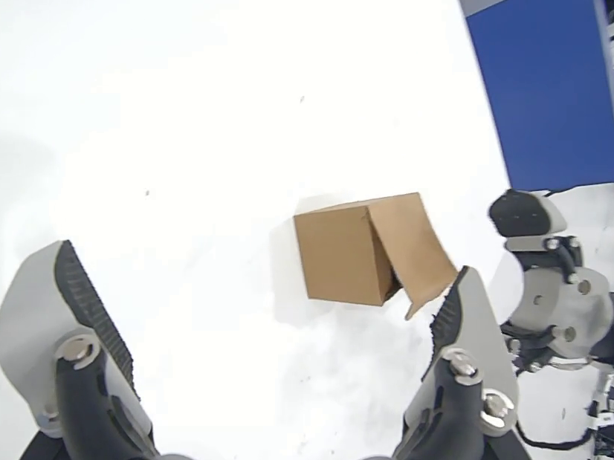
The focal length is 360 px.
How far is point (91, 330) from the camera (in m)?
0.081
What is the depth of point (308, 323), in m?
0.338
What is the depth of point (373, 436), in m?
0.406
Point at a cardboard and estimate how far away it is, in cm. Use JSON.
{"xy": [361, 251], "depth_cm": 28.0}
